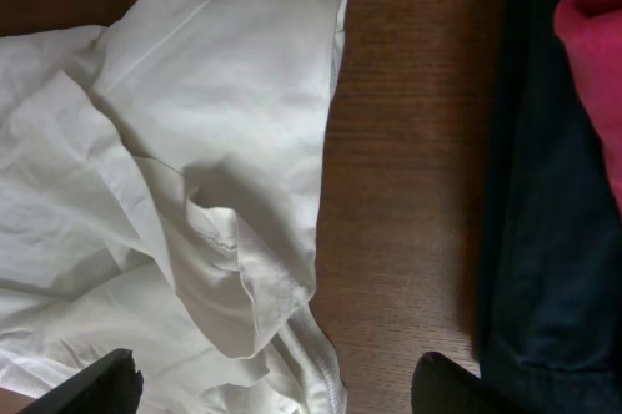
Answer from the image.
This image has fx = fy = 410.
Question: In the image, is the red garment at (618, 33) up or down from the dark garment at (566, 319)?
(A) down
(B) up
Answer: (B)

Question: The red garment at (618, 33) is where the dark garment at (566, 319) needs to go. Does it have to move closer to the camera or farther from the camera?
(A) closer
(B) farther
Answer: (A)

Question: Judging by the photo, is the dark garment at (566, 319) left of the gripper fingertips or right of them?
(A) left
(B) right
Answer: (B)

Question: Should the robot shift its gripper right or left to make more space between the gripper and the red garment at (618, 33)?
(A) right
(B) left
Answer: (B)

